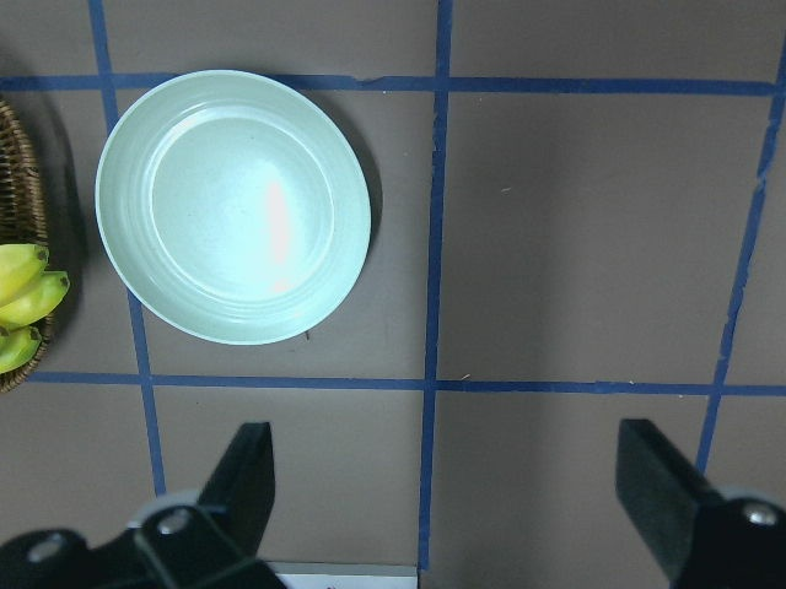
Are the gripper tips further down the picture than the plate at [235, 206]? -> Yes
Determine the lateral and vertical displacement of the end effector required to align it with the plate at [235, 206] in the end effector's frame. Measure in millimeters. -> Left by 142 millimeters / up by 46 millimeters
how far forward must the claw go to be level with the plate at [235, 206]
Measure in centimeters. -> Roughly 27.9 centimeters
